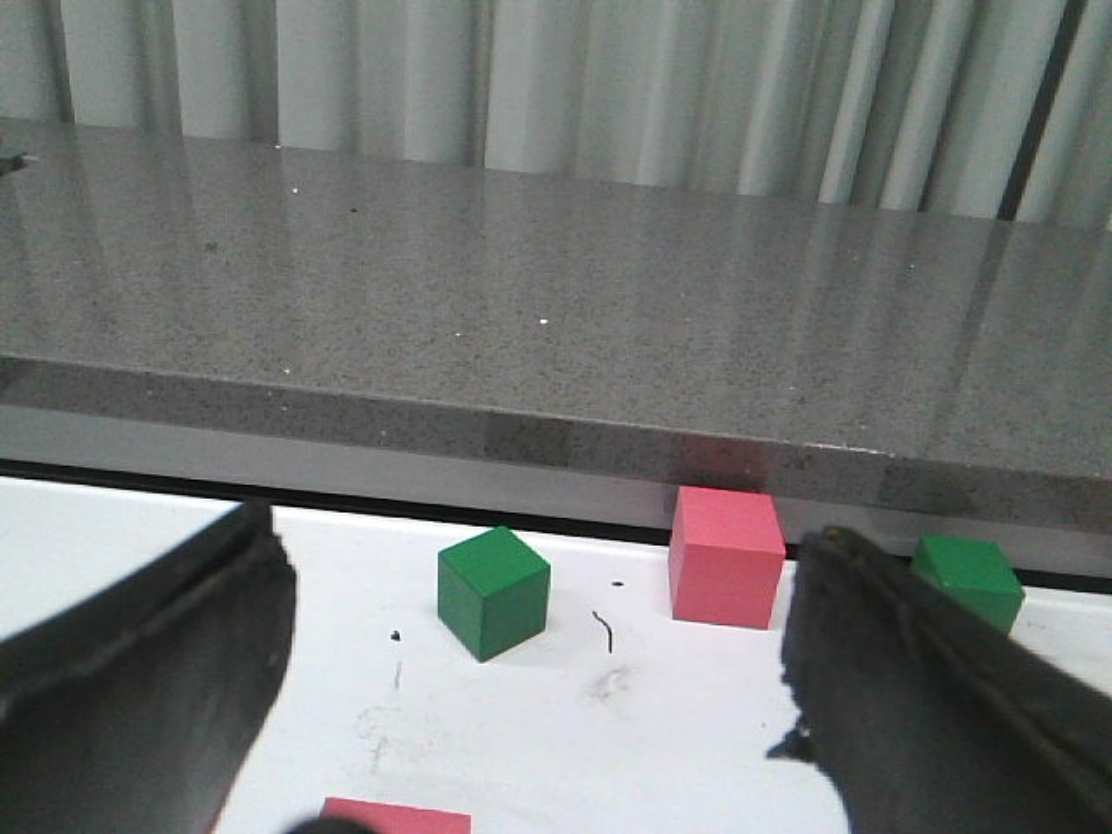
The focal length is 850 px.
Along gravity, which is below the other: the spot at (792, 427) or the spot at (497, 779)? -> The spot at (497, 779) is lower.
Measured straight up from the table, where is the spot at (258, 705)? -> Its height is 29.2 cm.
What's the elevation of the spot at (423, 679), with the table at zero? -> It's 0.0 cm up.
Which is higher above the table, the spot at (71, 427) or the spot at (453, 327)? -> It's the spot at (453, 327).
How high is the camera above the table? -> The camera is at 37.4 cm.
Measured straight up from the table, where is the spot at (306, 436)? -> Its height is 5.5 cm.
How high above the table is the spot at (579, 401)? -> Its height is 9.4 cm.
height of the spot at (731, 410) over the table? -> It's 9.5 cm up.
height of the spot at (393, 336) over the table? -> Its height is 9.4 cm.
